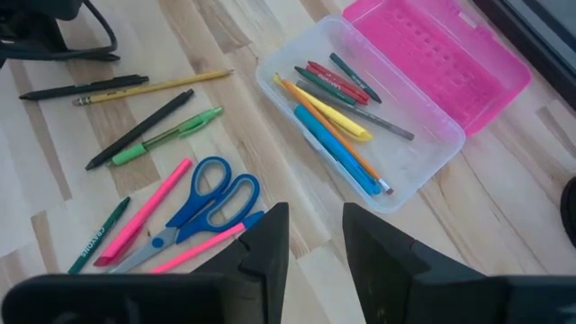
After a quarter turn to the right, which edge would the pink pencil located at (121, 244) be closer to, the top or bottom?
Top
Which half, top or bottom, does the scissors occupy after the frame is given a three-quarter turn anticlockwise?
Top
